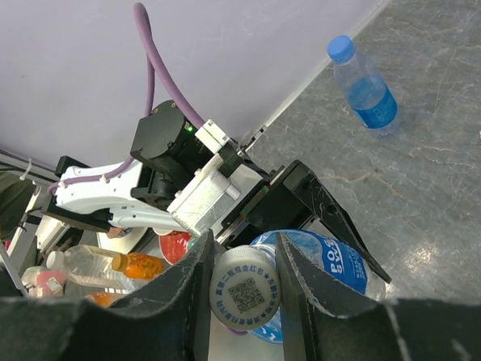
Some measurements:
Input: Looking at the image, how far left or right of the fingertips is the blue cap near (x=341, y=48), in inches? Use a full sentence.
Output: Taken left-right from the claw, the blue cap near (x=341, y=48) is located 4.9 inches right.
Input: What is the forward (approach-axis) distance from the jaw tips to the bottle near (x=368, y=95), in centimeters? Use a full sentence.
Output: Only counting the approach direction, the bottle near (x=368, y=95) is forward of the fingertip plane by 33.9 centimeters.
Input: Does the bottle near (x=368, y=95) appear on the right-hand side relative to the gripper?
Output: yes
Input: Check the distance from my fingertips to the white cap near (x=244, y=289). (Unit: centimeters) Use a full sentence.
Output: The distance separating the white cap near (x=244, y=289) from the fingertips is 3.9 centimeters.
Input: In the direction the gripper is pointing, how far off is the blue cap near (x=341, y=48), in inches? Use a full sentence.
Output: Projected onto the approach axis, the distance from the fingertips to the blue cap near (x=341, y=48) comes to 13.2 inches.
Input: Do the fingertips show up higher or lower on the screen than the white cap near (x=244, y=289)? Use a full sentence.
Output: The fingertips are higher in the picture.
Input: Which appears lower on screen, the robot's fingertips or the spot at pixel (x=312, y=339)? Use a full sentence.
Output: The spot at pixel (x=312, y=339) is lower in the photo.
